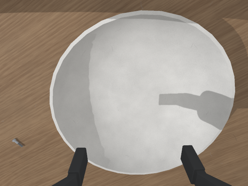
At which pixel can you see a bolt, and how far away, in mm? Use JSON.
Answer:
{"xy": [17, 142], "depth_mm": 242}

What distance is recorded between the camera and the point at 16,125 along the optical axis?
233 mm

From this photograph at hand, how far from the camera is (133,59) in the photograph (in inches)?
7.56

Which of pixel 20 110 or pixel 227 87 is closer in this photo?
pixel 227 87

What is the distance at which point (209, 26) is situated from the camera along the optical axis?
0.602 ft

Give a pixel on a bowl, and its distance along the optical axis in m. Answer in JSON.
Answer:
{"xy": [141, 91], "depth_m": 0.211}

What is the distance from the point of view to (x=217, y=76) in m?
0.173

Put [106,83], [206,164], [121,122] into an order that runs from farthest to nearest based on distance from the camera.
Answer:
[206,164]
[121,122]
[106,83]

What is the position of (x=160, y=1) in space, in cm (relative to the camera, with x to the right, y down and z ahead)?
(3.8, -9.5, 17.2)

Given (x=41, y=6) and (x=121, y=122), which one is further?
(x=121, y=122)

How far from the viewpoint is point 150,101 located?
0.217 m

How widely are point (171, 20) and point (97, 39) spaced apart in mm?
69

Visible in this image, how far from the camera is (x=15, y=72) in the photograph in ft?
0.659

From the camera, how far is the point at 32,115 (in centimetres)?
22.7

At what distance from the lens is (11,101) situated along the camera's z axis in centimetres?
21.7

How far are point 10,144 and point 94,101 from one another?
0.502 feet

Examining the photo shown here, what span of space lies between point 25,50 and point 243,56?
0.259 meters

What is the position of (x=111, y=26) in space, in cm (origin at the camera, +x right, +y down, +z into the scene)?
(-1.1, -6.0, 14.7)

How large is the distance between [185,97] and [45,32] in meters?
0.183
